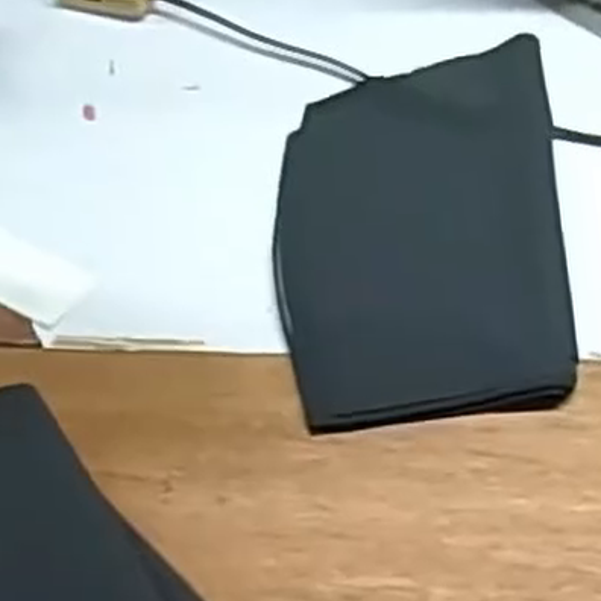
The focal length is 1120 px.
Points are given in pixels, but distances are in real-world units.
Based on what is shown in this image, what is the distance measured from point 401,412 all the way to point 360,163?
197 millimetres

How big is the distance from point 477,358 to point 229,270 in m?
0.181

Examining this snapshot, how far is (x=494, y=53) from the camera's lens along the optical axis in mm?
834

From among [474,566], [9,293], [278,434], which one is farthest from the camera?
[9,293]

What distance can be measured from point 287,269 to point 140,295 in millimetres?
99

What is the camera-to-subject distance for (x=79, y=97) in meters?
0.866

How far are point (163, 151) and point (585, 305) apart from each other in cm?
33.5

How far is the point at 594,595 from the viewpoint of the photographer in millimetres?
590

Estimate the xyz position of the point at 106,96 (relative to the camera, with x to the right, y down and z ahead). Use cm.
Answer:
(-14.9, -15.7, 86.6)

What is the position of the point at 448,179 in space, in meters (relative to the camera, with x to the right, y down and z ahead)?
(0.100, -0.082, 0.757)

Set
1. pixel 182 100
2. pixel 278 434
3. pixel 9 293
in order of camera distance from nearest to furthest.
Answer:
1. pixel 278 434
2. pixel 9 293
3. pixel 182 100

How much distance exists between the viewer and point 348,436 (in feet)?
2.183

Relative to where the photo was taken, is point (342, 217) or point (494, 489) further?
point (342, 217)

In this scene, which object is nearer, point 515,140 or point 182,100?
point 515,140

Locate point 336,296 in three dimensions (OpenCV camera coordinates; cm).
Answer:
(2.3, -0.3, 71.7)

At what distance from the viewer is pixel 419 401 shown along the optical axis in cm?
66.9

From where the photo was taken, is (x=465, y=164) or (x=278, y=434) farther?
(x=465, y=164)

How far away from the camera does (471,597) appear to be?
1.951 ft

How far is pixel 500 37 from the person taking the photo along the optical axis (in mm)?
861

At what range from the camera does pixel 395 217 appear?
74.9cm

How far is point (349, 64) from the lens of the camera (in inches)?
33.79

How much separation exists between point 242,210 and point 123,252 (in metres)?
0.086

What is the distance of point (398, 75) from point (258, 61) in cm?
11.3
